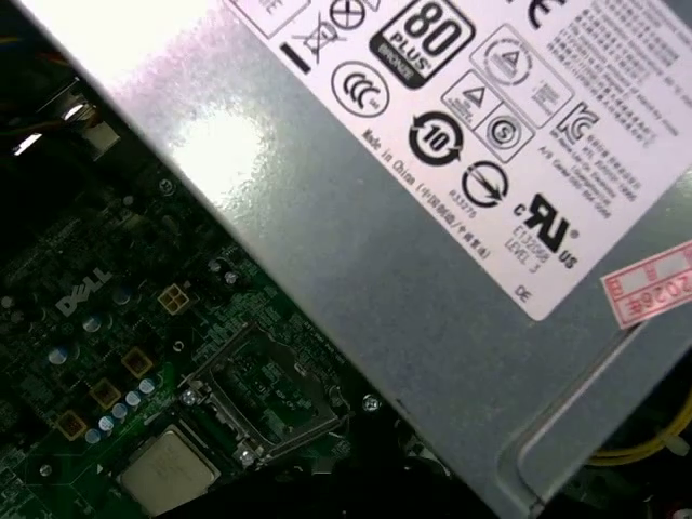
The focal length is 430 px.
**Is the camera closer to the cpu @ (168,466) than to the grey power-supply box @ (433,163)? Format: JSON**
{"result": false}

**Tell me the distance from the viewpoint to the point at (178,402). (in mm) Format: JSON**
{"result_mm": 183}

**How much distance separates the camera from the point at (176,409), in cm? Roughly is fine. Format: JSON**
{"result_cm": 18}

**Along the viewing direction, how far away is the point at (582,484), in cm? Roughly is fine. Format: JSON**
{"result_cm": 20}

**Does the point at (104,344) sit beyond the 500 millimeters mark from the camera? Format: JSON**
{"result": false}

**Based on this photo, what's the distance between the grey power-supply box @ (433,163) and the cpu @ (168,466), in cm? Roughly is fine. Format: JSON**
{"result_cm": 18}

